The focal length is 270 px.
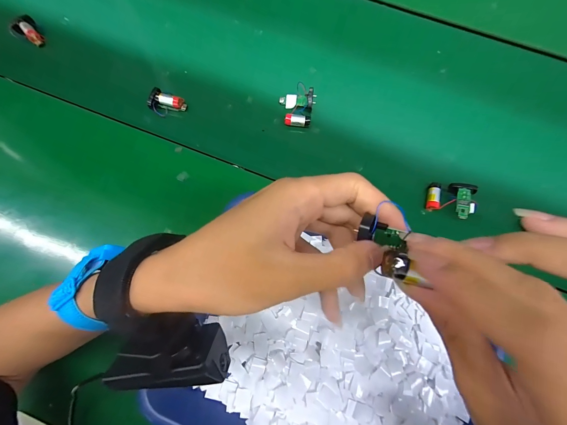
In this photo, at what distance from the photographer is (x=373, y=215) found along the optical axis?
15.6 centimetres

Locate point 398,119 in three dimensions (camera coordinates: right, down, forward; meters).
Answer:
(0.195, -0.159, 0.456)

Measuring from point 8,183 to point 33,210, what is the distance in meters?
0.053

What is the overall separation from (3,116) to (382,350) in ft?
2.200

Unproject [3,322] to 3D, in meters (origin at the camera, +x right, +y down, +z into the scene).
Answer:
(-0.215, 0.084, 0.206)

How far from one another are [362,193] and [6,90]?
2.016 feet

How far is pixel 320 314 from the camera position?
295 millimetres

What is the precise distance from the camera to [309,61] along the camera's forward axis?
0.443m

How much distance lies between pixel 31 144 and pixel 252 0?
1.614 feet

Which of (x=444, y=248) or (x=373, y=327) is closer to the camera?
(x=444, y=248)

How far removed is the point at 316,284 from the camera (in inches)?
5.41

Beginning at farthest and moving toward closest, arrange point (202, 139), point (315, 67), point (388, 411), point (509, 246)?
point (315, 67) > point (202, 139) > point (388, 411) > point (509, 246)

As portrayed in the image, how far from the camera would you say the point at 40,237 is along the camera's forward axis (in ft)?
1.107

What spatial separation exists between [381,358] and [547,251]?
0.215 meters

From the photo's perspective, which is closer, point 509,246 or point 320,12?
point 509,246

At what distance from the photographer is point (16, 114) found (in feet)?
1.511

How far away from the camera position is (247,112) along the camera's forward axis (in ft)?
1.346

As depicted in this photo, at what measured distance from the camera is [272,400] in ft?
0.897

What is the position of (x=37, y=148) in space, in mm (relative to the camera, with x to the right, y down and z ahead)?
(-471, -124, 514)

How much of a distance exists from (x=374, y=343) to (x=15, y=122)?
0.657 m

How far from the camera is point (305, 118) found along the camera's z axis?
392 mm

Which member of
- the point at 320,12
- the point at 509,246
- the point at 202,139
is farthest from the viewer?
the point at 320,12

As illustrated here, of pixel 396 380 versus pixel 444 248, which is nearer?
pixel 444 248
